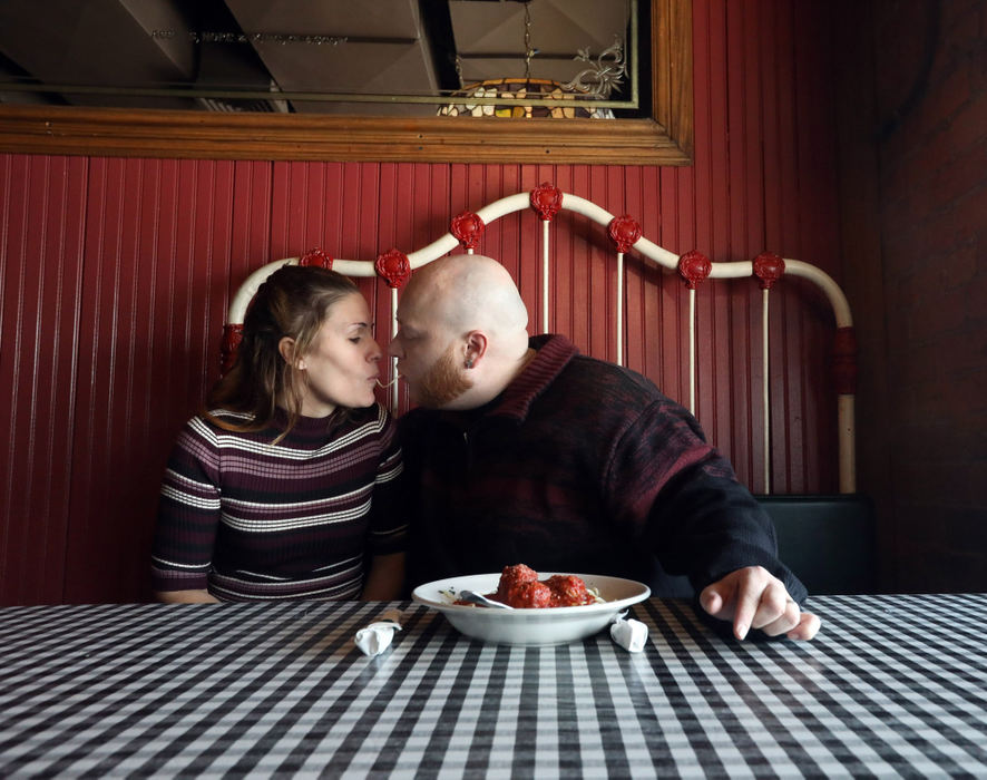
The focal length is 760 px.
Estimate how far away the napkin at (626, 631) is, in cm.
74.9
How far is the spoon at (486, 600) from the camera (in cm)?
79.0
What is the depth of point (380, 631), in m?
0.744
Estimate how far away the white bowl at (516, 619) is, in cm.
74.9
